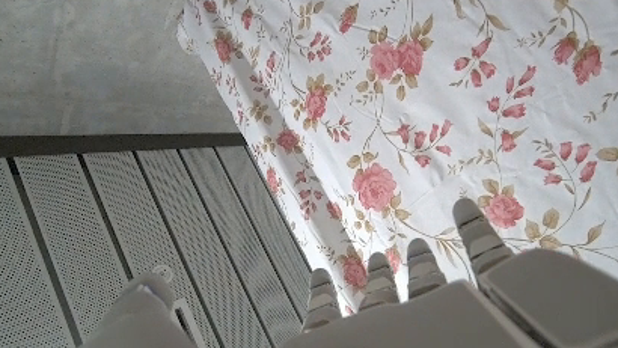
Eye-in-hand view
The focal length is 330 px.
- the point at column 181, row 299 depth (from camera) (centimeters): 125
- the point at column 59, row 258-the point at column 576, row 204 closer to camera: point at column 576, row 204
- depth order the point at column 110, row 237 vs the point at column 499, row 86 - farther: point at column 110, row 237
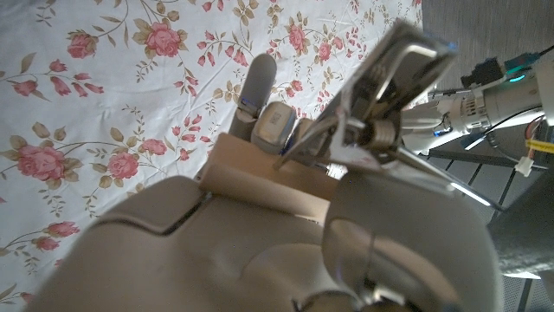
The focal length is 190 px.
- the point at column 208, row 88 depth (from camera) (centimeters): 44
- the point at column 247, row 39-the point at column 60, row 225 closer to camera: point at column 60, row 225
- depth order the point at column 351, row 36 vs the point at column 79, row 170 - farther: point at column 351, row 36
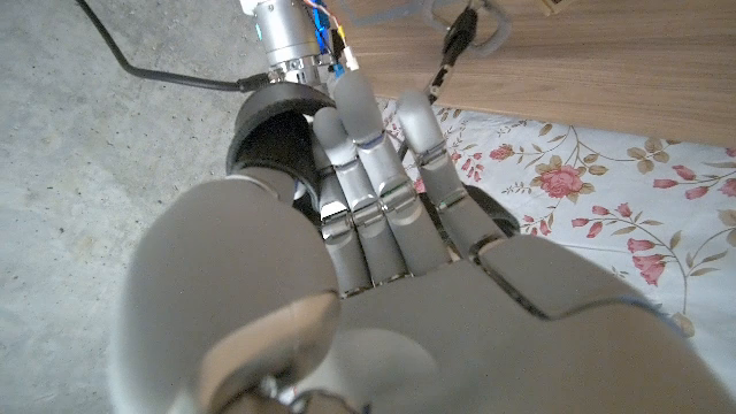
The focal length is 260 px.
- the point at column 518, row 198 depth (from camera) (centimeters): 48
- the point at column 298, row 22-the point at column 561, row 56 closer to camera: point at column 298, row 22
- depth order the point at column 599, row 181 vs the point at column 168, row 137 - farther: point at column 168, row 137
